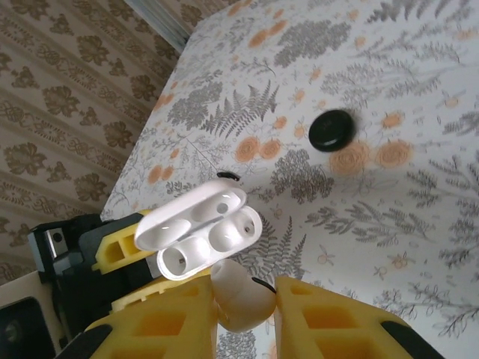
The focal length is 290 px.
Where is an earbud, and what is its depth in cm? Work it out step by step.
Position in the image: (236, 293)
Edges: (239, 263), (251, 328)
Size in pixels = √((251 − 239)² + (328 − 263)²) = 66 px
True size ≈ 1.9 cm
Depth = focal length × true size / size in pixels = 290 × 1.9 / 66 = 8.3 cm
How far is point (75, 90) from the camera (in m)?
0.64
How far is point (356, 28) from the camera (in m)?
0.37
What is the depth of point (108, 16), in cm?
68.3
